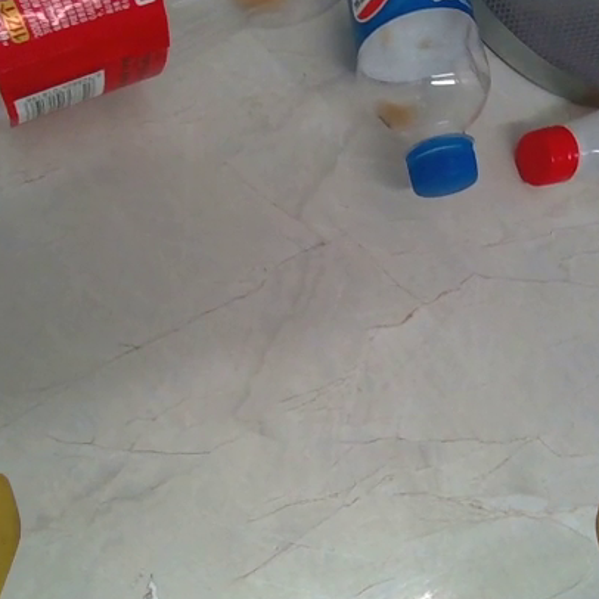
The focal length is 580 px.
To blur out the blue cap at (440, 163) for privacy, which half of the image should I blur, right or left? Answer: Right
Suppose a fan blew on the blue cap at (440, 163) from the side that faces away from the centre of the picture. Which way would it get pushed, left or right? Answer: Left
Should someone who says the bottle at (424, 78) appears right of the gripper in the wrist camera view be corrected? Answer: No
